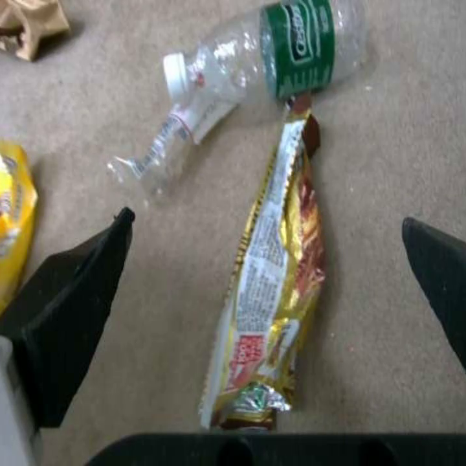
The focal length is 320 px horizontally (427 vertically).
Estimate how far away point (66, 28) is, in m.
0.469
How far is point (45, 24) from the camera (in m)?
0.450
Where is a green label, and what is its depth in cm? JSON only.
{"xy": [301, 52], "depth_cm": 25.1}
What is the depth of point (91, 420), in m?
0.251
